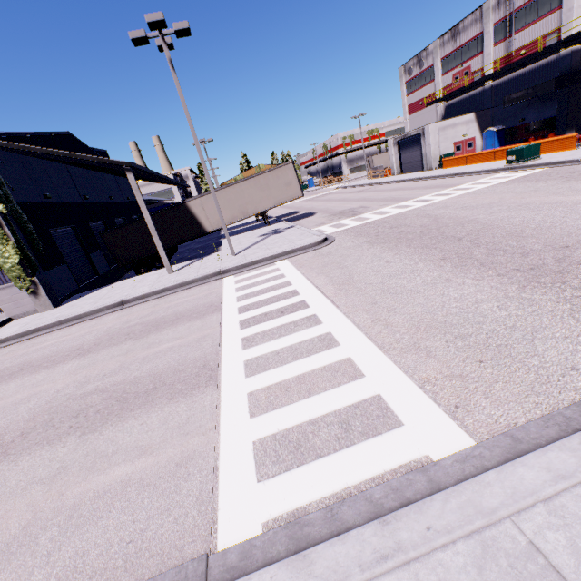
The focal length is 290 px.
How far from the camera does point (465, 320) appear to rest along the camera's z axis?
5.26 meters

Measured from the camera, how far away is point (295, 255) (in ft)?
42.6

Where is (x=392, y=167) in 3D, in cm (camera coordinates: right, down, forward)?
(1451, -1748, 4128)

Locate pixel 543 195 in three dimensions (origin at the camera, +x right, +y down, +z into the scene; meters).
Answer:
(10.39, -3.90, 11.94)

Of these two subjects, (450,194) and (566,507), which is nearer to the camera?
(566,507)

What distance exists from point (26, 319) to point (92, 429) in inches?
493

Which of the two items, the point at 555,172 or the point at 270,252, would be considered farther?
the point at 555,172

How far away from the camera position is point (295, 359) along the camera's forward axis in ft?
17.9

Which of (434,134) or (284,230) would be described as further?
(434,134)

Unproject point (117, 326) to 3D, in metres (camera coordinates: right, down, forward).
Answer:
(-5.97, 1.24, 10.02)

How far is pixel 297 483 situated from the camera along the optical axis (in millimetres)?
3211

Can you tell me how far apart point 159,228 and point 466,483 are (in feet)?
76.4

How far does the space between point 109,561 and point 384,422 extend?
10.8 feet

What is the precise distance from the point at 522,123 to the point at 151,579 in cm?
4321

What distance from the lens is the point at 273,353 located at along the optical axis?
5844 mm

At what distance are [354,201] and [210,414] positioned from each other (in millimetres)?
25258

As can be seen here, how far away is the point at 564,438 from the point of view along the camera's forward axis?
2.66 meters

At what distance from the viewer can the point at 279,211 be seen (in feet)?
127

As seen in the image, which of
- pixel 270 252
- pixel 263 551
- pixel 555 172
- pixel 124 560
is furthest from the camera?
pixel 555 172

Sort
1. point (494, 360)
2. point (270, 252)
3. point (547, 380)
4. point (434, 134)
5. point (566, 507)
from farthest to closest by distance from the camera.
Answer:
point (434, 134), point (270, 252), point (494, 360), point (547, 380), point (566, 507)

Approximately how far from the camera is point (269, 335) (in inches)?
261

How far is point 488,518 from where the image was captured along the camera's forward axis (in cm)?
225

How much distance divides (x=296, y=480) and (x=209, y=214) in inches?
849
